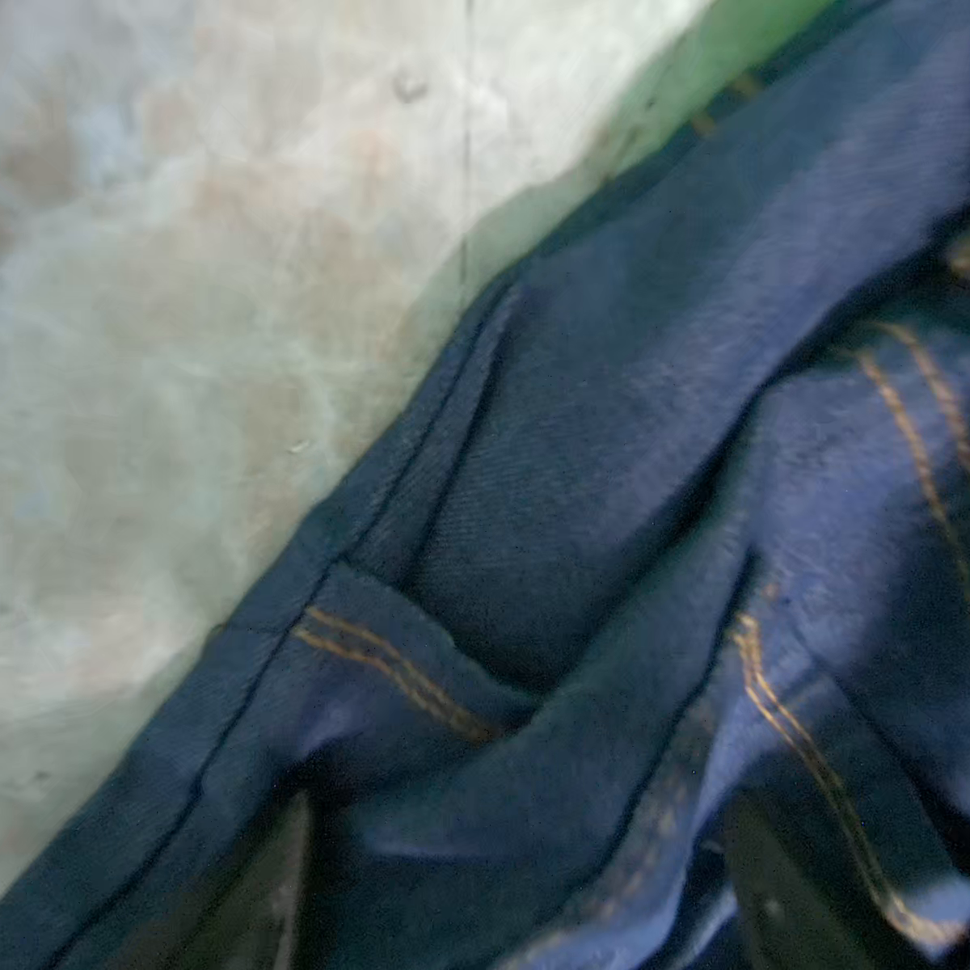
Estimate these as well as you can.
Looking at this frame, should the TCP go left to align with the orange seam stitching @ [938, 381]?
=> no
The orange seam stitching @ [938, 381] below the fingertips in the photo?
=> no
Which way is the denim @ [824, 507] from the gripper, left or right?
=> right
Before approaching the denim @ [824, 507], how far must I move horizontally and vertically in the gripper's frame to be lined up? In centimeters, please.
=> right by 4.9 cm; up by 4.8 cm
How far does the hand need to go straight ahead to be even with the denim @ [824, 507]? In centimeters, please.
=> 1.4 cm
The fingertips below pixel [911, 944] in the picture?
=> no
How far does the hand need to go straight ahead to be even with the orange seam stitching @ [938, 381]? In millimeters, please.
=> 14 mm
